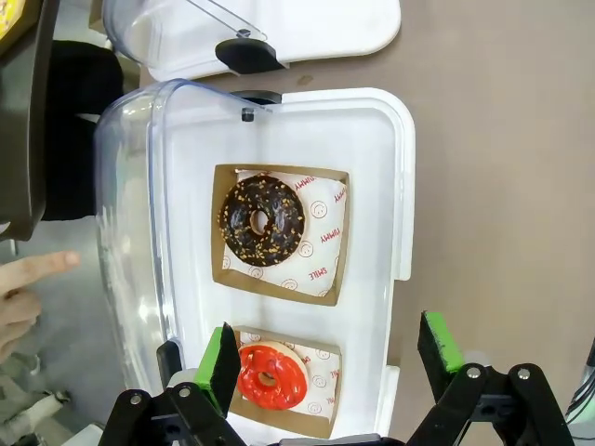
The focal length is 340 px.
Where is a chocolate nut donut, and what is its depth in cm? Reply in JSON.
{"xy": [263, 192], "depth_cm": 32.9}
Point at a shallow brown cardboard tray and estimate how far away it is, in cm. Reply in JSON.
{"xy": [226, 172], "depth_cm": 34.5}
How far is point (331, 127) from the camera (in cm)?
32.3
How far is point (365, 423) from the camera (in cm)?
35.3
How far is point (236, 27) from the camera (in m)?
0.34
